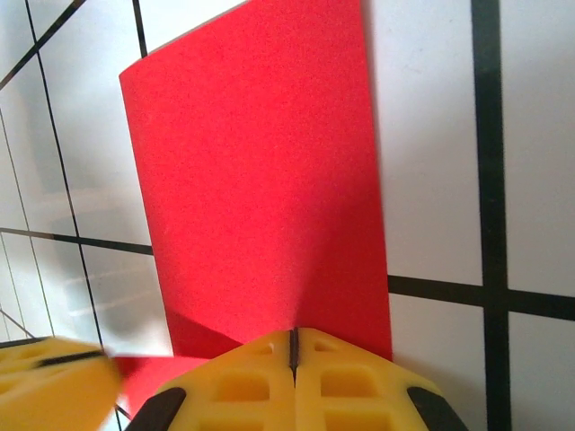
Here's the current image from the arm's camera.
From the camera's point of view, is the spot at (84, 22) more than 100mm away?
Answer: yes
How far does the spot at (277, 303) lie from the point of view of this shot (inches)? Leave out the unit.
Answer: 3.9
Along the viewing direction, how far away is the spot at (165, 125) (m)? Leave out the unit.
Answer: 0.116
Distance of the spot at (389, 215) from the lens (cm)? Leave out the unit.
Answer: 7.2
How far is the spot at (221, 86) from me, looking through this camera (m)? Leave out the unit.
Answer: 0.095
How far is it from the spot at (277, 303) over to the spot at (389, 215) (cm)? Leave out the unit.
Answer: 4.3
